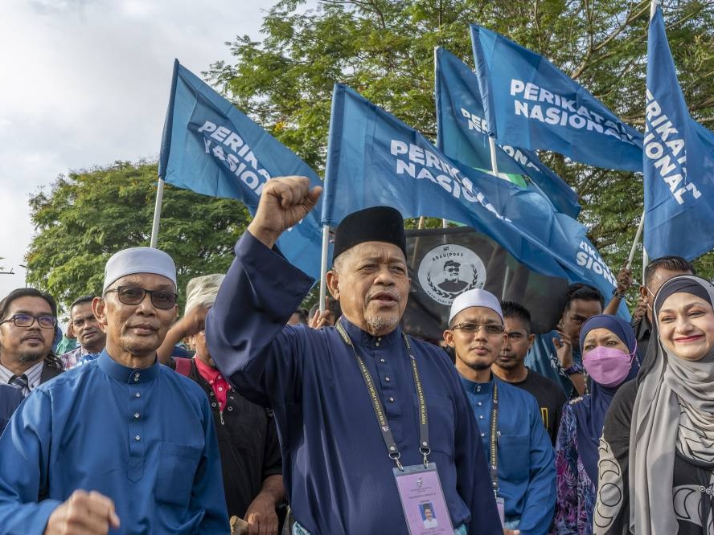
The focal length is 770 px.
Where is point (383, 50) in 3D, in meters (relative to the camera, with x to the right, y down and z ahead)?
(0.46, -3.68, 13.09)

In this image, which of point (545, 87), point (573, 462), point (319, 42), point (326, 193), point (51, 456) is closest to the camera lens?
point (51, 456)

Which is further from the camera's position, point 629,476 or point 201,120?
point 201,120

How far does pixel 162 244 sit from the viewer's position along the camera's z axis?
20.1 meters

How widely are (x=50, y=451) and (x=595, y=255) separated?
5.54 meters

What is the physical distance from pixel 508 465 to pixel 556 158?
9.68m

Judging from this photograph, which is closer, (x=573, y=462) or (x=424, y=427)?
(x=424, y=427)

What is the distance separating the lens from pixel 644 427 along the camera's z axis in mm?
3539

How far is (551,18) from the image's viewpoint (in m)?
12.6

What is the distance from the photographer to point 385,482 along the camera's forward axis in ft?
8.69

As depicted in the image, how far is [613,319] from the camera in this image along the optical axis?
181 inches

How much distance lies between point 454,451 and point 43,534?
152 cm

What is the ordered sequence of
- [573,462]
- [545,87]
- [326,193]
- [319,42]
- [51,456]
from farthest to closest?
[319,42] > [545,87] > [326,193] > [573,462] > [51,456]

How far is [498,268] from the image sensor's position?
7.03 meters

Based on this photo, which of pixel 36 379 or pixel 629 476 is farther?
pixel 36 379

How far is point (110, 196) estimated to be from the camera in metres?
23.5

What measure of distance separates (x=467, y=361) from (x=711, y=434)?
138 centimetres

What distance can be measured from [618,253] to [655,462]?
907 centimetres

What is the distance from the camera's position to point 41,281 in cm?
2282

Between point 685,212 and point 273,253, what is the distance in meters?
4.92

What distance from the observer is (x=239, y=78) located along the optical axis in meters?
13.9

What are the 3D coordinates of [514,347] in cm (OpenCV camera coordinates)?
(105, 53, 511)

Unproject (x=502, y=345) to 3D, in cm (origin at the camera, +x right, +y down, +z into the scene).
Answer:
(96, 51, 507)
